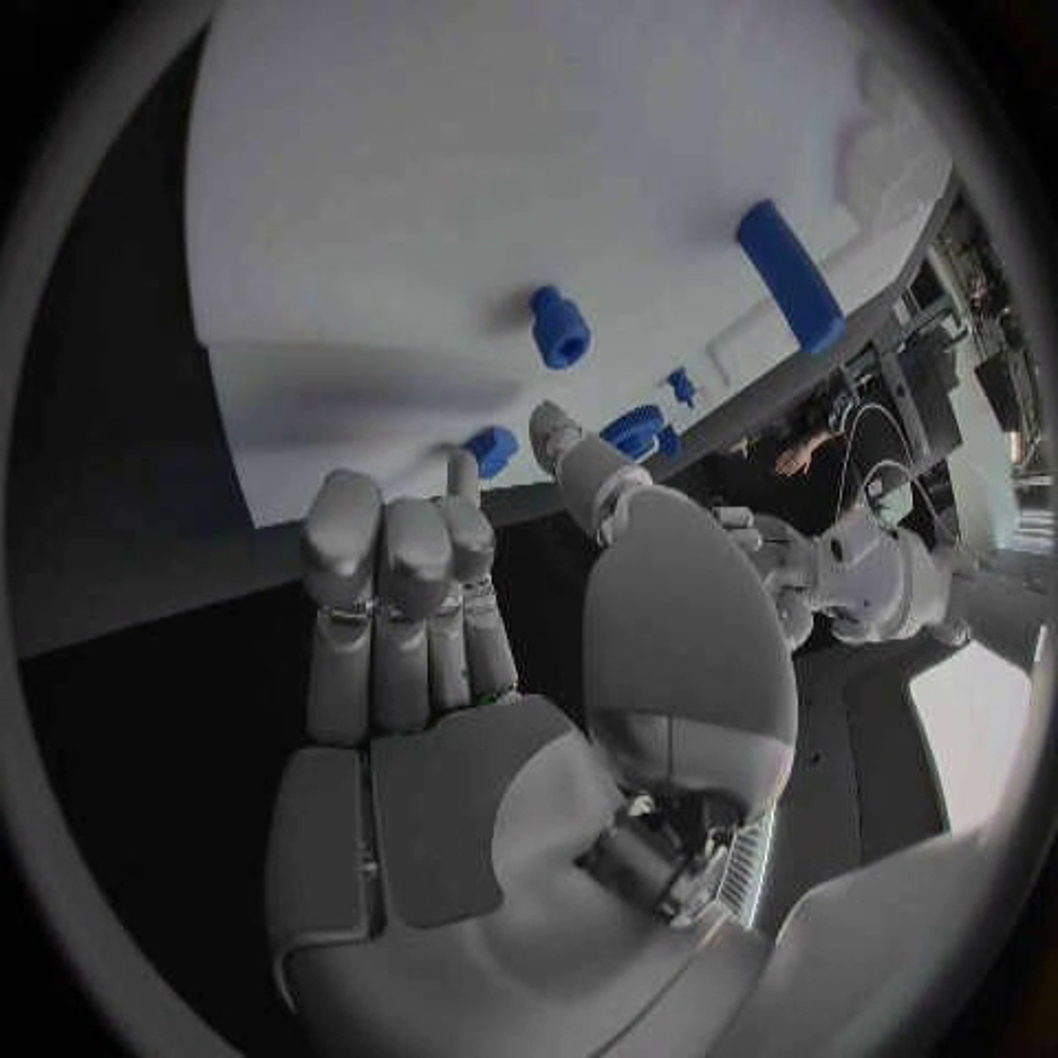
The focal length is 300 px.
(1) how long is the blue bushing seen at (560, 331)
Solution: 1.7 cm
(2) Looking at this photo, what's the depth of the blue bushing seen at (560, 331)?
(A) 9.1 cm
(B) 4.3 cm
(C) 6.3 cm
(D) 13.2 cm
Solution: (C)
